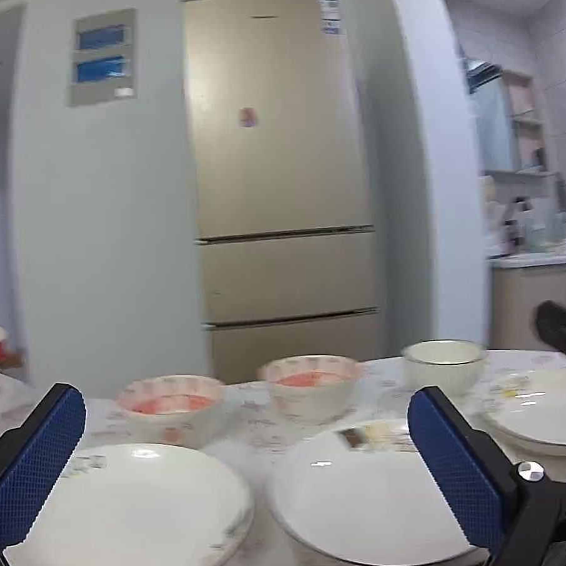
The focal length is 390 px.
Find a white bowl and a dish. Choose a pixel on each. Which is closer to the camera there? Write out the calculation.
White bowl: at (327, 401), depth ≈ 39.3 cm
Dish: at (132, 523), depth ≈ 25.3 cm
Compare the depths: 25.3 < 39.3
Answer: dish
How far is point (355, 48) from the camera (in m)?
1.541
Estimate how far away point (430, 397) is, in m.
0.097
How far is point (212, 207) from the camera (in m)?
1.066
